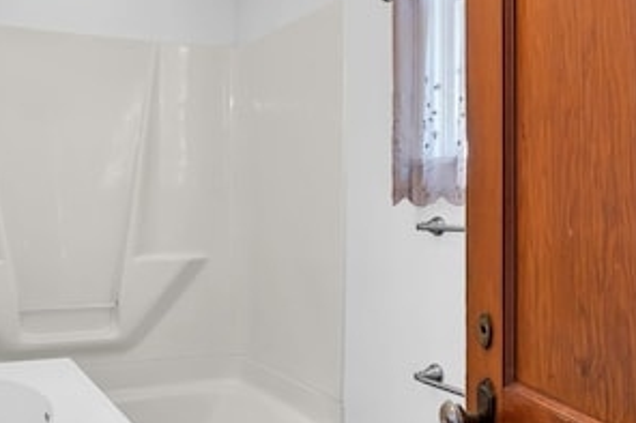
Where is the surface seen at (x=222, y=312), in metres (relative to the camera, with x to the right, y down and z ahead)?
(-0.44, 0.46, 3.10)

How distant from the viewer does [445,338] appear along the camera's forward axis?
2.03 m

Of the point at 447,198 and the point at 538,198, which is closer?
the point at 538,198

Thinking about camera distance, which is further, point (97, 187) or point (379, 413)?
point (97, 187)

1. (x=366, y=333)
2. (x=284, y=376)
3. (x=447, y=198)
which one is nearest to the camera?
(x=447, y=198)

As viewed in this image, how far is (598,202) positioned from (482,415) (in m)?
0.38

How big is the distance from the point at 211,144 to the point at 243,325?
84 cm

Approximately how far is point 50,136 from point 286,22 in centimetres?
108

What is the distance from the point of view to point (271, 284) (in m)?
2.94

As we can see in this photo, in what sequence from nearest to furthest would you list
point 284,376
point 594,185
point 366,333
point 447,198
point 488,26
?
point 594,185, point 488,26, point 447,198, point 366,333, point 284,376

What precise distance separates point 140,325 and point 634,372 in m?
2.39

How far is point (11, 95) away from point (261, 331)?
145 centimetres

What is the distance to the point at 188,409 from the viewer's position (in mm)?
2918

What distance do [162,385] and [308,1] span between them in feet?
5.63

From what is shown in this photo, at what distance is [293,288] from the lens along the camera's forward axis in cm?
280

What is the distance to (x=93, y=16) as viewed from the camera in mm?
2810

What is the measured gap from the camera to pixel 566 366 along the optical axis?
909mm

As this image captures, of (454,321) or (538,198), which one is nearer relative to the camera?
(538,198)

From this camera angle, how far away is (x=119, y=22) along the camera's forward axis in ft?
9.42

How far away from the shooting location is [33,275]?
2.69 meters

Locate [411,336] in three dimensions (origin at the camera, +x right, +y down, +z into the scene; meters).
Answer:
(0.28, 0.38, 2.18)

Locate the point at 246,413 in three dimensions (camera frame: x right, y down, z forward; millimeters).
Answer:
(-309, 839, 2880)

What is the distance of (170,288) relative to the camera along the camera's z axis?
2.97 m
